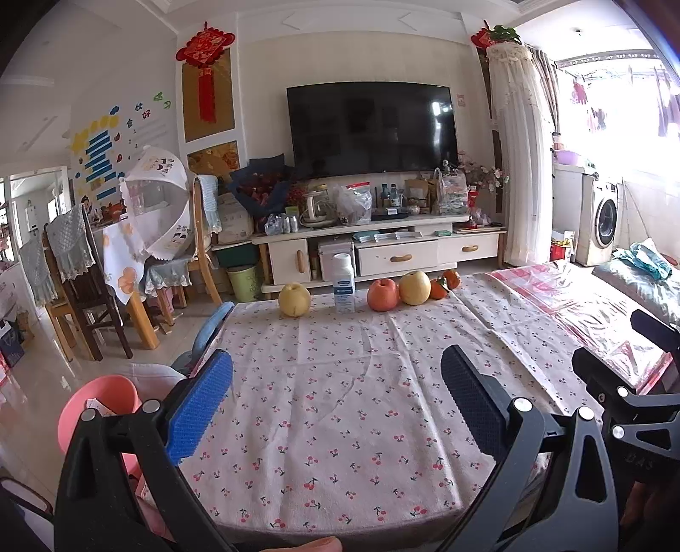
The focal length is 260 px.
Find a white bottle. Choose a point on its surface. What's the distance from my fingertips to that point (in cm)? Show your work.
Where the fingertips would meet: pixel (335, 345), depth ≈ 13.1 cm
White bottle: pixel (343, 271), depth ≈ 57.1 cm
Forward = object depth - fingertip depth = 57.1 - 13.1 = 44.0 cm
Right of the fingertips ≈ 1.7 cm
Down from the fingertips ≈ -4.9 cm
Distance = √(forward² + right² + down²) = √(44.0² + 1.7² + (-4.9)²) = 44.3 cm
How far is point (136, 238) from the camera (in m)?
1.06
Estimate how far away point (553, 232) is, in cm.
166.4
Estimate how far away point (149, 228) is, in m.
1.17
